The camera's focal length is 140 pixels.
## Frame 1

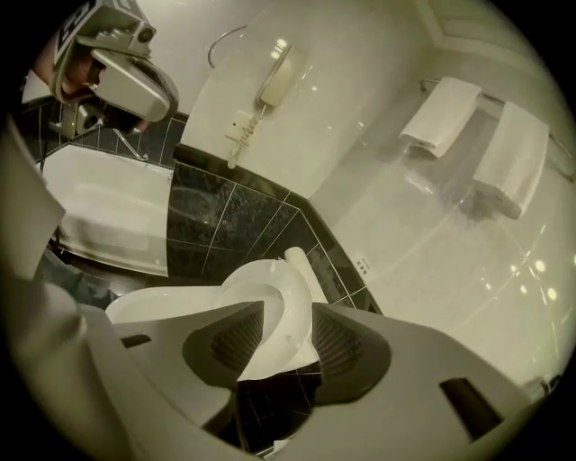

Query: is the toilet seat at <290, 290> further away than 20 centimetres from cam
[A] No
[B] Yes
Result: [B]
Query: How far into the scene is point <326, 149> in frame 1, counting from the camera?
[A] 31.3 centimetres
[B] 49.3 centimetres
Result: [B]
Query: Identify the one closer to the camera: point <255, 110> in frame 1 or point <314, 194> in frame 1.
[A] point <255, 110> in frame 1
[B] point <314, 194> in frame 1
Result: [A]
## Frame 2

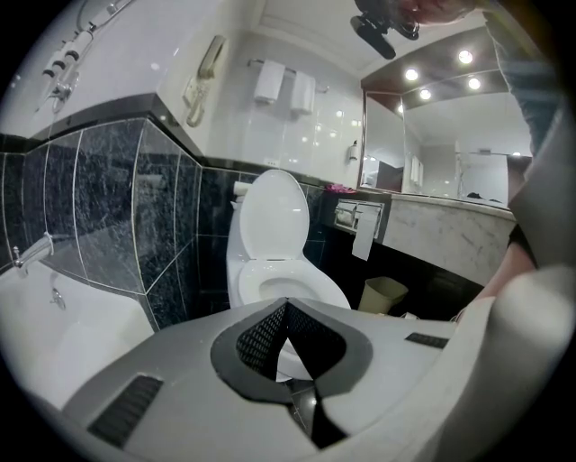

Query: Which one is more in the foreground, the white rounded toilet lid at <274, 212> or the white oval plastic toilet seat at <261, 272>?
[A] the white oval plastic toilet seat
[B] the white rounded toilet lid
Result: [A]
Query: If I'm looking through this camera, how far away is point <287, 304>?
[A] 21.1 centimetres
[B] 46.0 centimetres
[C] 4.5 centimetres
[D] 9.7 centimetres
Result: [D]
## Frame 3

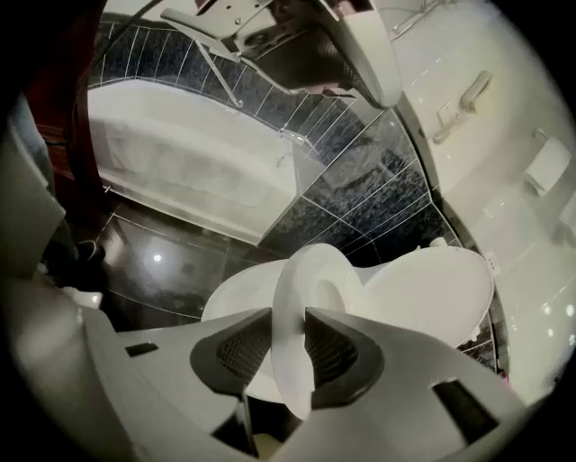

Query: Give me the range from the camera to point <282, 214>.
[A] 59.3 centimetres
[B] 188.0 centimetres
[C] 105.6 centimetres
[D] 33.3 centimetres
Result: [A]
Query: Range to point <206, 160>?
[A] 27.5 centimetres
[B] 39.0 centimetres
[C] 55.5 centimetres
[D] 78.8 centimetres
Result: [B]
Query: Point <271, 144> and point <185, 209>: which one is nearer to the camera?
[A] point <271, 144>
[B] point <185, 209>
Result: [B]
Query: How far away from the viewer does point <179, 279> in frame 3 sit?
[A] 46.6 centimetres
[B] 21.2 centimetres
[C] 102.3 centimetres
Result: [A]
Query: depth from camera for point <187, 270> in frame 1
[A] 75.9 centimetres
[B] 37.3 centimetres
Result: [A]
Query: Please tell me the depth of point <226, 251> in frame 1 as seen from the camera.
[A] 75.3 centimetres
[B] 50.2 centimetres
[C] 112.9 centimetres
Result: [A]
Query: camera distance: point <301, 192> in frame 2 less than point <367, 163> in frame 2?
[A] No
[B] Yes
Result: [B]
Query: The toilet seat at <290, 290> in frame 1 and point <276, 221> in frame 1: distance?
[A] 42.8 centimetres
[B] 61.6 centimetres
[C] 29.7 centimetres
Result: [A]
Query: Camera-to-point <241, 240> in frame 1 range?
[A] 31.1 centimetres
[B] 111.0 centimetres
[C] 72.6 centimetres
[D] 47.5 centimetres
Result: [C]
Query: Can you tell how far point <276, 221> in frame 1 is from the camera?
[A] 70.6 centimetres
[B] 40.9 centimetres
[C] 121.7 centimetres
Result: [A]
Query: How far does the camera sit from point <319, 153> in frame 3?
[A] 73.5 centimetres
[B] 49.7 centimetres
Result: [B]
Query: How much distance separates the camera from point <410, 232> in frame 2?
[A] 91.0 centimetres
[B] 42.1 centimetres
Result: [B]
